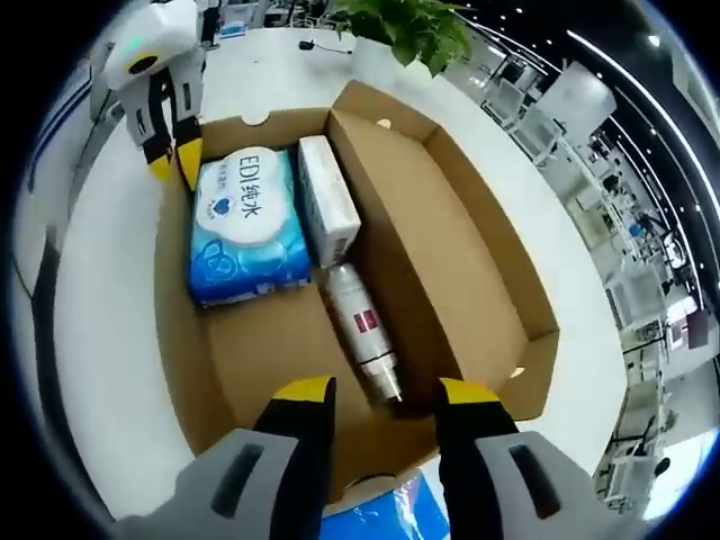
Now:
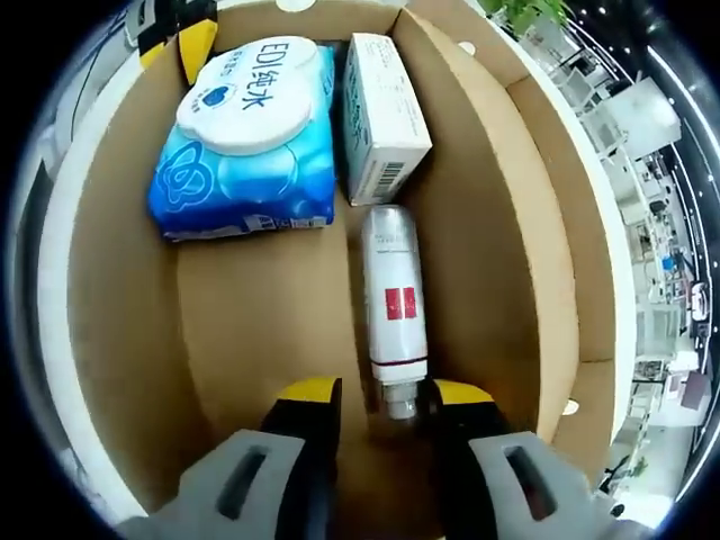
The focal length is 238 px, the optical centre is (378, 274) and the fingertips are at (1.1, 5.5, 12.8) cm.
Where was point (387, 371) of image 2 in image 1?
[370, 365]
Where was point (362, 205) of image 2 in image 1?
[328, 267]
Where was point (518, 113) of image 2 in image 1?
[433, 162]
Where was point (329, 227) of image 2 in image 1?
[308, 285]
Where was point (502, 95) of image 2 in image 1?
[417, 152]
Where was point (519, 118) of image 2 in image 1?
[434, 168]
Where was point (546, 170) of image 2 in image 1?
[462, 205]
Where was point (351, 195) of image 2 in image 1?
[320, 261]
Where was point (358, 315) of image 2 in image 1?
[340, 335]
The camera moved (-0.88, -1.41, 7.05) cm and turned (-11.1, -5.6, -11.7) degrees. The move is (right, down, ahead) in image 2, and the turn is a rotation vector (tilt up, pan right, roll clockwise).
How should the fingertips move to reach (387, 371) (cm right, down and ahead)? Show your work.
In image 1: (370, 365)
Lens distortion: small
Without the rotation = (370, 365) rotated by (11.1, 5.6, 11.7) degrees = (380, 314)
Disparity in y = 314 - 371 = -57 px
Pixels from centre = 314 - 274 = 40 px
Depth = (focal length × move down - pixels from centre × move ahead) / disparity = (238 × (-1.41) - 40 × 7.05) / (-57) = (-335.58 - 282) / (-57) = -617.58 / (-57) = 10.8 cm
Right of the camera ≈ 0.4 cm
Down from the camera ≈ 4.6 cm
Offset = (right, down, depth) - fingertips = (0.4, 4.6, 10.8) - (1.1, 5.5, 12.8) = (-0.7, -0.9, -2.0) cm
Between the fingers? yes
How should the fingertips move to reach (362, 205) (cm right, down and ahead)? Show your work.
In image 1: (328, 267)
Lens distortion: small
Without the rotation = (328, 267) rotated by (11.1, 5.6, 11.7) degrees = (358, 213)
Disparity in y = 213 - 205 = 8 px, too small to triangulate
Depth by eye ≈ 14.2 cm
Right of the camera ≈ -1.0 cm
Down from the camera ≈ -4.3 cm
Offset = (right, down, depth) - fingertips = (-1.0, -4.3, 14.2) - (1.1, 5.5, 12.8) = (-2.1, -9.8, 1.4) cm
Between the fingers? no
